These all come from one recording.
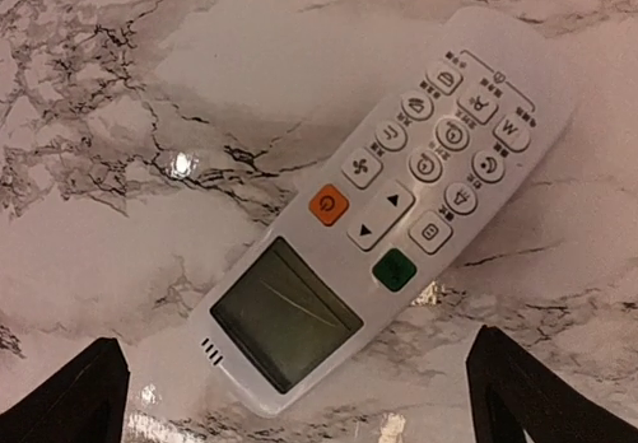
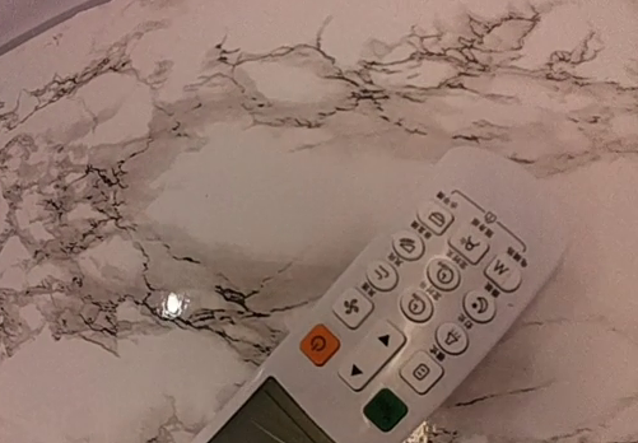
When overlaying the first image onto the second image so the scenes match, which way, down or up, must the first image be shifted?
down
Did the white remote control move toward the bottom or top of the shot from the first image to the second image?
bottom
